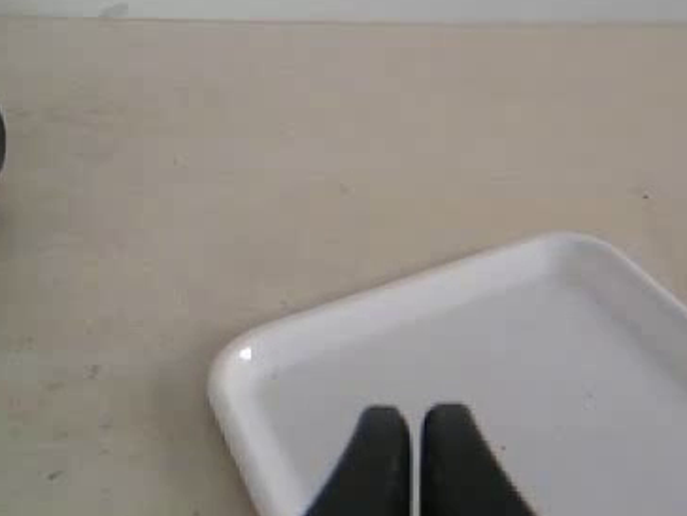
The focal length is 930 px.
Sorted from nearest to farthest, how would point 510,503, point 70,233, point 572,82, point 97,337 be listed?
point 510,503, point 97,337, point 70,233, point 572,82

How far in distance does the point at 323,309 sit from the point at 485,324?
70mm

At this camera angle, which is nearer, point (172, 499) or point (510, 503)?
point (510, 503)

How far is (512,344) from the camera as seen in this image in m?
0.390

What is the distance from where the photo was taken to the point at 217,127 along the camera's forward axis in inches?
21.45

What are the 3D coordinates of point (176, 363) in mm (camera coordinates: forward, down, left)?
(392, 43, 68)

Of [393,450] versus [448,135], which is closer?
[393,450]

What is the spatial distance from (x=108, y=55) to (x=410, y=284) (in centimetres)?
31.5

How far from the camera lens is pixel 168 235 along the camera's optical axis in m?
0.463

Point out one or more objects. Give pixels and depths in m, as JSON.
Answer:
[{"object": "white tray", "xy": [621, 409], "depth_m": 0.359}]

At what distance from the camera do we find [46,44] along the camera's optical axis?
0.641 m

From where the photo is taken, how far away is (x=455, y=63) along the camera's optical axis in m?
0.601

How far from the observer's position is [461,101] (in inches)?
22.01

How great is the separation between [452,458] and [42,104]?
522 millimetres

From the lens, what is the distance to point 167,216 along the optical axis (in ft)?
1.563

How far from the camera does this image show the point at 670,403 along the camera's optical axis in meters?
0.361

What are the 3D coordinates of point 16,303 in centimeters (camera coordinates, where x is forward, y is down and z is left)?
(42.7, 1.9, 14.3)

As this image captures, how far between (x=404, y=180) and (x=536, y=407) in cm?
16.9
